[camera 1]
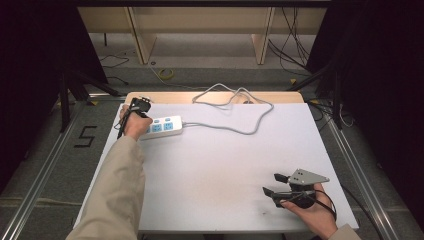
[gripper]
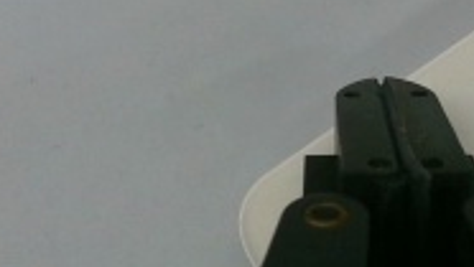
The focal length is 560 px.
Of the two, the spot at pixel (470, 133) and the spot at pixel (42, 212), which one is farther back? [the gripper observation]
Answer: spot at pixel (42, 212)
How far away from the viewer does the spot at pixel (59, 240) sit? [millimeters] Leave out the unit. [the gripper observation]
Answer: 179
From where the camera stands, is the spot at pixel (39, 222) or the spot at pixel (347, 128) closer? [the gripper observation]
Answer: spot at pixel (347, 128)
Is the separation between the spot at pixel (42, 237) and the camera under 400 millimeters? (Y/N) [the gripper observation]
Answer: Y
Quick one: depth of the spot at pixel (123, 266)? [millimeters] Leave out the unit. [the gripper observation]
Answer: 168
